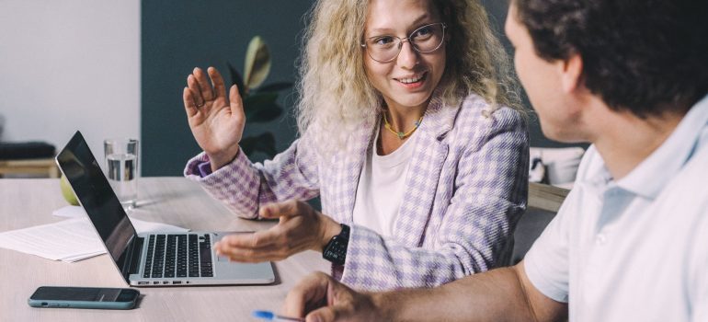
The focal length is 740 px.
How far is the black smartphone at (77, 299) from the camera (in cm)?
112.6
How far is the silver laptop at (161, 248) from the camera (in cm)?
131.6
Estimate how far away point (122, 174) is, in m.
1.803
